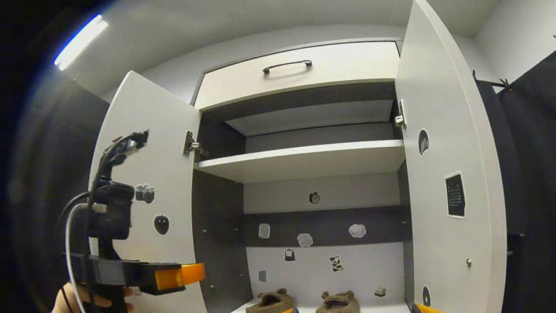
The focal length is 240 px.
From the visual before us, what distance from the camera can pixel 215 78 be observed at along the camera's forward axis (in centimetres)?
69.7

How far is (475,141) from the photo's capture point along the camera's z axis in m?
0.133

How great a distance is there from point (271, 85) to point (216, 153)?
267mm

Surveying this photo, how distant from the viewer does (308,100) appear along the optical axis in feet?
2.022

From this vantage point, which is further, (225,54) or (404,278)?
(225,54)

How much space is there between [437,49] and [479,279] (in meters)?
0.267

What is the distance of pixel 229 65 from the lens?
2.319 ft

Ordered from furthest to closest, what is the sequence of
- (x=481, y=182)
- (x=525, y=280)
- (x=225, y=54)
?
(x=225, y=54) > (x=525, y=280) > (x=481, y=182)

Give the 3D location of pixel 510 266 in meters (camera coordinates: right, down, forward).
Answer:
(0.951, 0.495, 0.494)

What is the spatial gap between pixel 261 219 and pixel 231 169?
0.247 meters

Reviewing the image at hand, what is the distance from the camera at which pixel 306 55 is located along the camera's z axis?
61.0 centimetres

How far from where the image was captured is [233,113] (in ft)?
2.219

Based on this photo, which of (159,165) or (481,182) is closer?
(481,182)

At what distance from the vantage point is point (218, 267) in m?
0.574

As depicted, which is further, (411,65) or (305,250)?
(305,250)

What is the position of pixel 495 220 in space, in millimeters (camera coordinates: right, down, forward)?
(149, 44, 103)

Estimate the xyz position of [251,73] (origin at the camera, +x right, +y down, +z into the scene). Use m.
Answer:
(-0.093, -0.276, 0.645)

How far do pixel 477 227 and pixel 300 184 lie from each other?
0.635m

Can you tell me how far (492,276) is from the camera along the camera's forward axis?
89mm

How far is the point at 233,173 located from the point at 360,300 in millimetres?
582

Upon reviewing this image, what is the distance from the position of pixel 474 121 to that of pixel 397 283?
642 mm

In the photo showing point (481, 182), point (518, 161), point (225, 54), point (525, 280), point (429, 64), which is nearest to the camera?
point (481, 182)

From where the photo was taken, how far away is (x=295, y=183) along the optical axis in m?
0.759
